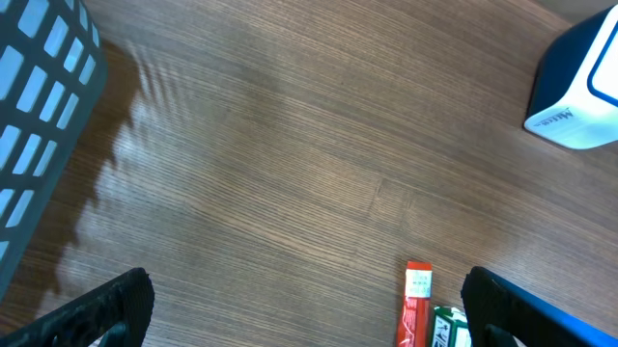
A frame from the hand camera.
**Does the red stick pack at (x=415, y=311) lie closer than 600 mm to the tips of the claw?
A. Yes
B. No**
A. Yes

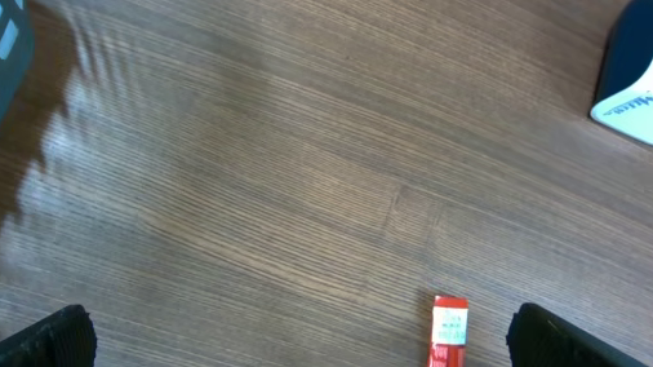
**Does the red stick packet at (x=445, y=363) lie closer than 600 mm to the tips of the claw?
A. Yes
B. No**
A. Yes

